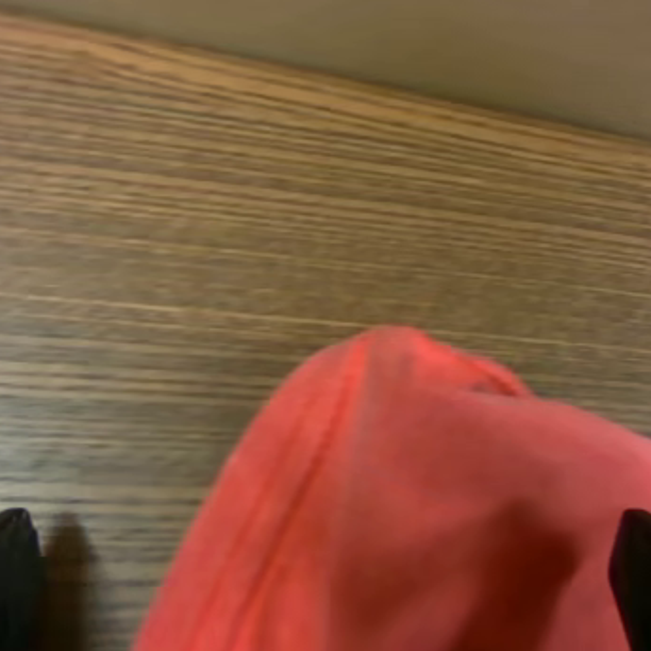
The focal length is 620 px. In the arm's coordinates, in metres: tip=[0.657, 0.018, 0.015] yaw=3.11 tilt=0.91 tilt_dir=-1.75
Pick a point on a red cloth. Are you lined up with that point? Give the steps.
Red cloth: pixel (402, 531)
Going straight down, the gripper lands at: (304, 551)
Gap right in the image ≈ 0.019 m
Gap up in the image ≈ 0.004 m
Image right, in the arm's axes = (cos(yaw), sin(yaw)) = (cos(3.11), sin(3.11)) = (-1.000, 0.032)
Image up, in the arm's axes = (-sin(yaw), cos(yaw)) = (-0.032, -1.000)
Move = gap right × image right + gap up × image up = 0.019 × (-1.000, 0.032) + 0.004 × (-0.032, -1.000) = (-0.019, -0.003) m
New position = tip + move = (0.657, 0.018) + (-0.019, -0.003) = (0.638, 0.015) m
Length of the move = √((-0.019)² + (-0.003)²) = 0.019 m
Lined up (within 0.02 m)? 0.019 < 0.02, so yes
